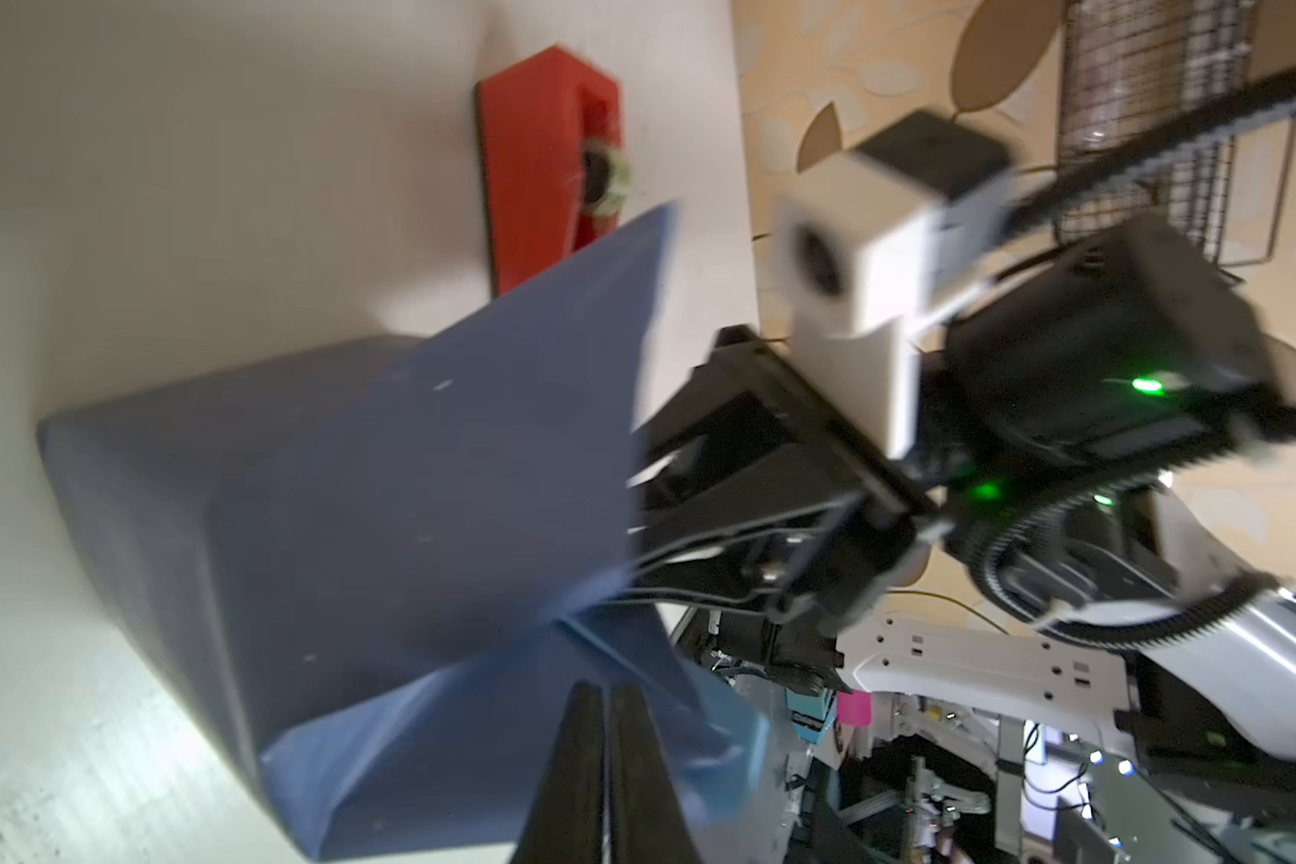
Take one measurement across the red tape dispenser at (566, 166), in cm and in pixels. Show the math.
Actual size ≈ 8.3 cm
Edge pixels: (481, 174), (625, 161)
Size in the image = sqrt((625 - 481)^2 + (174 - 161)^2) = 145 px
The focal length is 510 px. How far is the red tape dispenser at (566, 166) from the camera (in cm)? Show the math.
Distance = focal length * actual size / size in the image = 510 * 8.3 / 145 = 29.2 cm
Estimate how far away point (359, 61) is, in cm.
24.2
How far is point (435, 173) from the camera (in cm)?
27.8
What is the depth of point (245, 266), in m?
0.207
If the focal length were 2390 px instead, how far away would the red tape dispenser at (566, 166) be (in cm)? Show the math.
Distance = focal length * actual size / size in the image = 2390 * 8.3 / 145 = 136.8 cm
